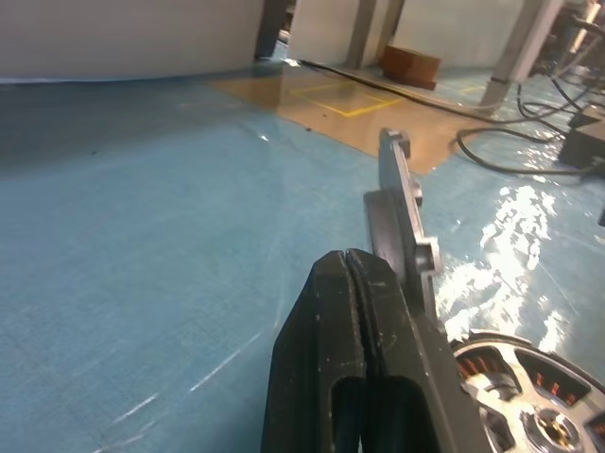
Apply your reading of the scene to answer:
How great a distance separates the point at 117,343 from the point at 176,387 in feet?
0.118

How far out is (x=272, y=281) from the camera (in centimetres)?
21.5

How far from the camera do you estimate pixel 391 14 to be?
82.8 cm

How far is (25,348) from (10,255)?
70 mm

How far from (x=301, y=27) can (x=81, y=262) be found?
0.678 m

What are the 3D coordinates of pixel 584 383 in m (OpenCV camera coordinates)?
(0.108, 0.060, 0.142)

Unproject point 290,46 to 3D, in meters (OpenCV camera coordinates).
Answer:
(-0.029, -0.369, 0.737)

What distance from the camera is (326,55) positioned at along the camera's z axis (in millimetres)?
782

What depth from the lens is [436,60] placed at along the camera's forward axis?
788 millimetres

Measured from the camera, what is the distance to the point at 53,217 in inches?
9.02

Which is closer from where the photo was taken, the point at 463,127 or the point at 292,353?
the point at 292,353

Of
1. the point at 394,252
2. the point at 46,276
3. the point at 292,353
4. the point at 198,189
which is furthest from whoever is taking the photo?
the point at 198,189

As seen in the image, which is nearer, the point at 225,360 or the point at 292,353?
the point at 292,353

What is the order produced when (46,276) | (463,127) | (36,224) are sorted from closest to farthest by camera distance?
(46,276) < (36,224) < (463,127)

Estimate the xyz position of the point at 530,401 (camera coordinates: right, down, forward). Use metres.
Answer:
(0.079, 0.061, 0.129)

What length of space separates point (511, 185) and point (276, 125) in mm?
272

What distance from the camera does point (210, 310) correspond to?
7.40 inches

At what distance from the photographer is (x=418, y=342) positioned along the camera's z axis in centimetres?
6.3

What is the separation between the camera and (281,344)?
0.067 meters

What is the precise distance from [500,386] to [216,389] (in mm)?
111

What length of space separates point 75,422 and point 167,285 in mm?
77

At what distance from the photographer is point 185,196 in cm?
27.5

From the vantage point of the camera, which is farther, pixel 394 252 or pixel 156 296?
pixel 156 296
